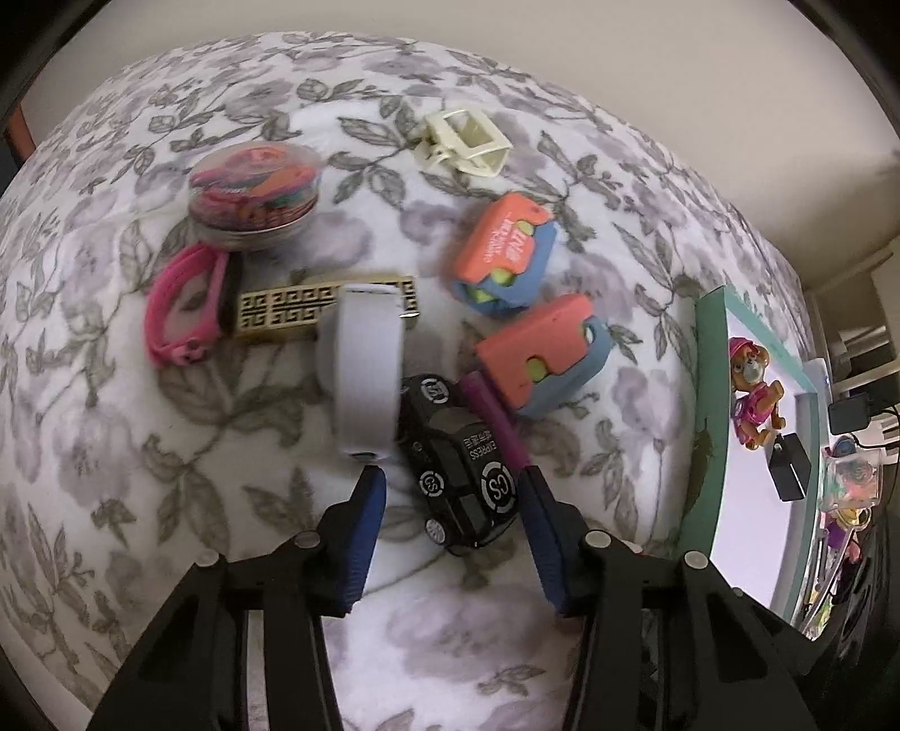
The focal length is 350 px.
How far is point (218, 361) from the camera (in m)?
0.13
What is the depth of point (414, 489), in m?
0.14
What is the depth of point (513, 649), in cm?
12.9
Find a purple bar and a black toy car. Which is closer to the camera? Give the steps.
Purple bar: at (485, 407), depth ≈ 13.8 cm
Black toy car: at (454, 457), depth ≈ 11.8 cm
Depths: 11.8 < 13.8
Answer: black toy car
